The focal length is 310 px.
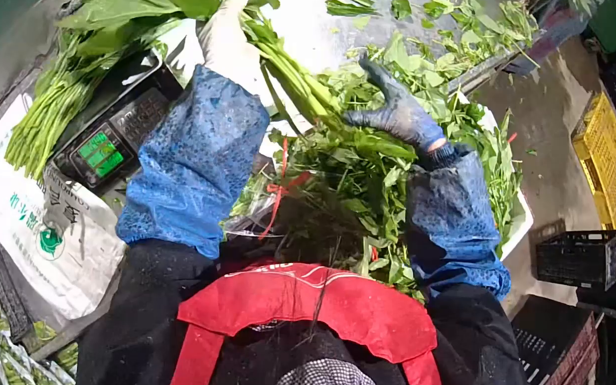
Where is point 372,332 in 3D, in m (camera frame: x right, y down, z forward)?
(0.059, 0.116, 0.237)

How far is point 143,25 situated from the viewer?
25.9 centimetres

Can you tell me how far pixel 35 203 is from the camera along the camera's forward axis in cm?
56.0

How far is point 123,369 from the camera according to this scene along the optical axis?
0.141 meters

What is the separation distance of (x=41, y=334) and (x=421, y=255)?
3.052ft

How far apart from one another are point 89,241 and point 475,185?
2.449ft

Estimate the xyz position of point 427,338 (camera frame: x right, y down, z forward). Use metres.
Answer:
(0.105, 0.115, 0.219)

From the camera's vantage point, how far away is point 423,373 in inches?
7.80

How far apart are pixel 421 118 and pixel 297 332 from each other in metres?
0.279

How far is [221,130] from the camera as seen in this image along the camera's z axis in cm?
29.3

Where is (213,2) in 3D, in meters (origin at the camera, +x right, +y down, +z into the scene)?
(-0.094, -0.219, 0.286)

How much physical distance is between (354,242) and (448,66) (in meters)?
0.530

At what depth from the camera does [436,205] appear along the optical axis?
1.141ft

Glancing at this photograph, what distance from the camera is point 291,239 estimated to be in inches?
25.43

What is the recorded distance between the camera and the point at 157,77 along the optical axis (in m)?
0.539

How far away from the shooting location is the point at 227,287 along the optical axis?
0.268m
